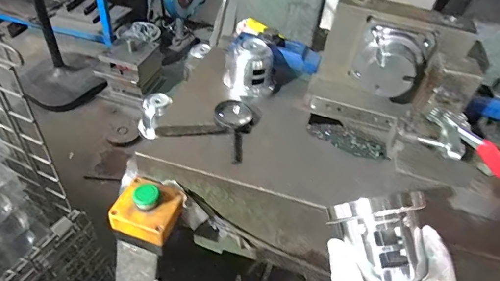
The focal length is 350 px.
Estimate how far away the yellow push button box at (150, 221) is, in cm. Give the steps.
Edges: (156, 182), (132, 244)
Physical span ≈ 9.2 cm
Span in pixels = √((156 - 132)² + (244 - 182)²) = 66 px
Depth = focal length · physical span / span in pixels = 350 · 9.2 / 66 = 48.8 cm
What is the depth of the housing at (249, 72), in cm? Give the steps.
Edges: (250, 35), (250, 101)
Physical span ≈ 11.2 cm
Span in pixels = 101 - 35 = 66 px
Depth = focal length · physical span / span in pixels = 350 · 11.2 / 66 = 59.4 cm
